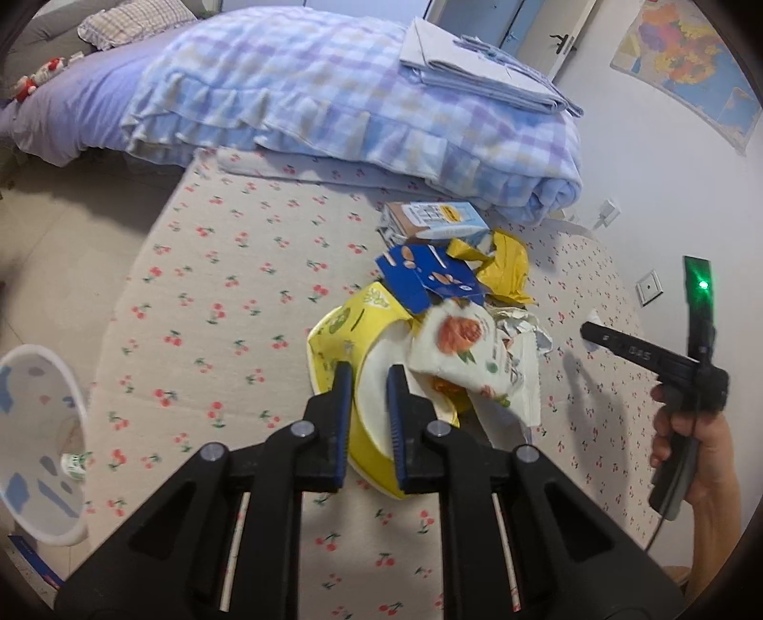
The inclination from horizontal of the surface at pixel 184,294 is 0 deg.
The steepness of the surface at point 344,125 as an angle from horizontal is 59 deg.
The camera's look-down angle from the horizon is 55 deg.
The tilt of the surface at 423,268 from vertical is 77 deg.
